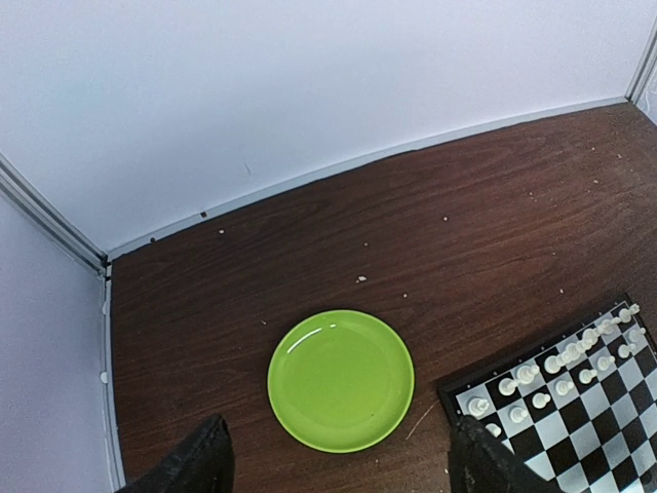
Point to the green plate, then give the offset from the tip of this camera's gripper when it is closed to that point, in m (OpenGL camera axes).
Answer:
(341, 380), offset (0.003, -0.077, -0.254)

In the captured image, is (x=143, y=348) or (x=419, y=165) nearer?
(x=143, y=348)

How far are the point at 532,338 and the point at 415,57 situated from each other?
0.385m

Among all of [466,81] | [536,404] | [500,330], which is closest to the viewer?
[536,404]

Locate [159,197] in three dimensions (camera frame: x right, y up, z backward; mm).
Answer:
(-269, 89, -472)

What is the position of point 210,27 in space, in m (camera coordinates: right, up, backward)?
(-0.138, 0.251, -0.304)

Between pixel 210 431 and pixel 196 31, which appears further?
pixel 196 31

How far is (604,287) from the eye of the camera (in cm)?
35.6

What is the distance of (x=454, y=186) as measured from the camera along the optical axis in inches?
18.33

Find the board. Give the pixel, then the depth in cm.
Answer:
(575,431), 26.8 cm

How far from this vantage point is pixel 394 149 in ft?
1.692

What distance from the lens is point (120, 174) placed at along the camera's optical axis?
41.3cm

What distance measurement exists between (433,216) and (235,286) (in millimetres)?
274

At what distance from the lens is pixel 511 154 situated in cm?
48.5

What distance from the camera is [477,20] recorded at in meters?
0.371

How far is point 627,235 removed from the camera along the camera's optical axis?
15.16 inches

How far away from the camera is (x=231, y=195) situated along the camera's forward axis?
51.5cm

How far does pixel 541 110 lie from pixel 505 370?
0.497 m

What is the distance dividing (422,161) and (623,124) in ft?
1.545
